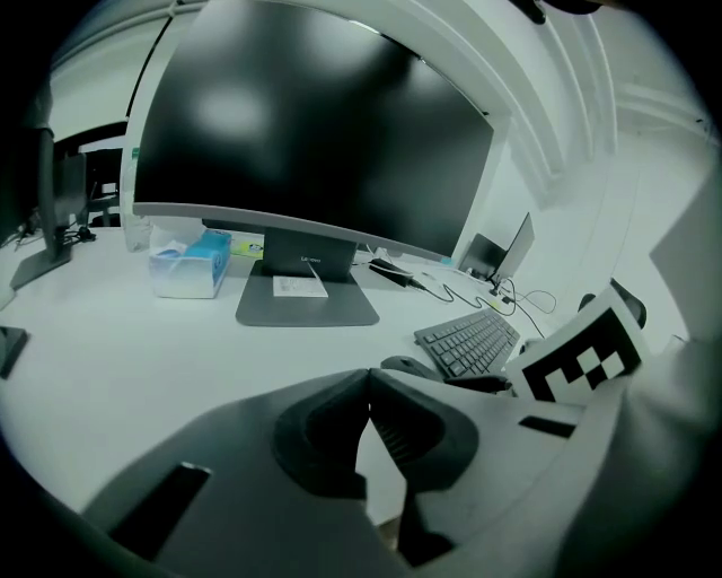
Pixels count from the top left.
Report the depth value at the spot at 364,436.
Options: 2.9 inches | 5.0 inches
5.0 inches
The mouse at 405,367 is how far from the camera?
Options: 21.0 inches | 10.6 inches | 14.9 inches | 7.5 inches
7.5 inches
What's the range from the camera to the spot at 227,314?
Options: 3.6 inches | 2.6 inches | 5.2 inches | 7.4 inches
7.4 inches
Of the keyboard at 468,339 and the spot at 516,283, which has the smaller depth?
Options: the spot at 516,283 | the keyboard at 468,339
the keyboard at 468,339
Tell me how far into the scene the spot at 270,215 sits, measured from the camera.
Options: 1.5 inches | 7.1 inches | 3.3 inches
7.1 inches
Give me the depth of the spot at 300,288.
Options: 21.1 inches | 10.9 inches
10.9 inches
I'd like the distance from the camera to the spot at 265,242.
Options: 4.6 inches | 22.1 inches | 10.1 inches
10.1 inches
